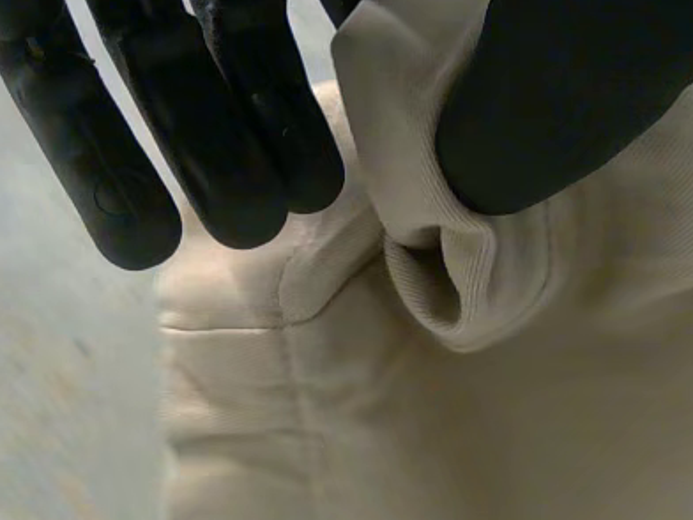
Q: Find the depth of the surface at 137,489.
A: Roughly 22.0 inches from the viewpoint.
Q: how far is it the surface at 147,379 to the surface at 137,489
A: Straight line: 3.5 inches.
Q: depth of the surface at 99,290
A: Somewhere near 24.7 inches.
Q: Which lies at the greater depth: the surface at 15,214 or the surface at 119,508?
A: It's the surface at 15,214.
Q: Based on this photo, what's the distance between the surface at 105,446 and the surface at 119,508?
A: Around 2.1 inches, point to point.
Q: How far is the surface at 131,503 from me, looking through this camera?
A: Estimated at 21.8 inches.
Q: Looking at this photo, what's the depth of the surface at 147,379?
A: Depth: 23.3 inches.
